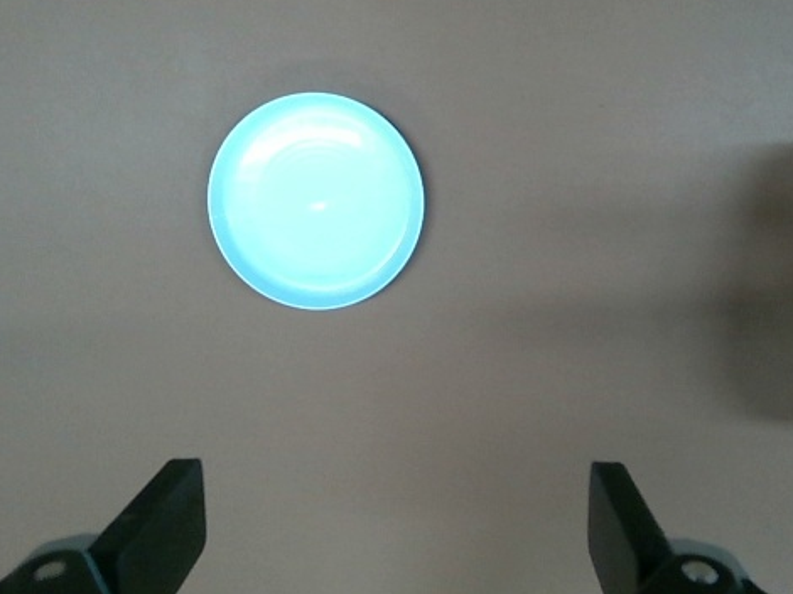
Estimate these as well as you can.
Along the direction of approach, how far does the light blue plate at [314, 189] lie ahead of the tips? (in inches) No need to be exact. About 16 inches.
Looking at the image, how far left or right of the fingertips is the light blue plate? (in inches) No need to be exact. Left by 4 inches.
Give the up/down error between the gripper's forward axis and the light blue plate, measured in the wrist camera view. (in inches) No need to be exact. Up by 3 inches.
